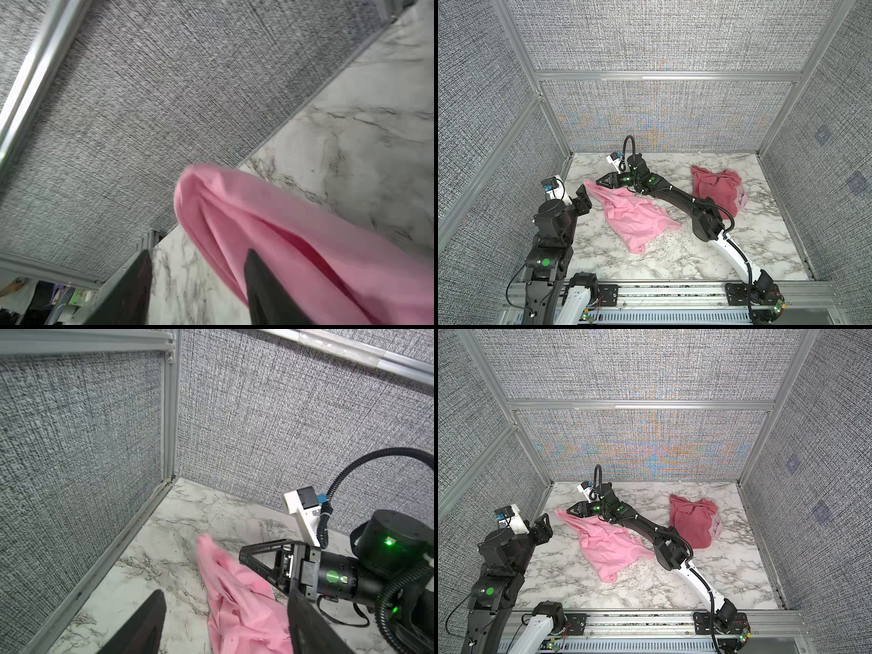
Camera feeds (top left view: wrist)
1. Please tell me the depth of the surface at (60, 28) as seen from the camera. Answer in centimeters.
around 24.4 cm
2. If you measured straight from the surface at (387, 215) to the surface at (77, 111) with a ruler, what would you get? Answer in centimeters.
around 48.9 cm
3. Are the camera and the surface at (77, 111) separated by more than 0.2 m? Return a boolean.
true
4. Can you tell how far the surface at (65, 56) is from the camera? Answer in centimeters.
around 27.9 cm
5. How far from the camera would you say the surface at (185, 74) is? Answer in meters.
around 0.347 m
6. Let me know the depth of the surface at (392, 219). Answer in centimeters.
around 20.4 cm
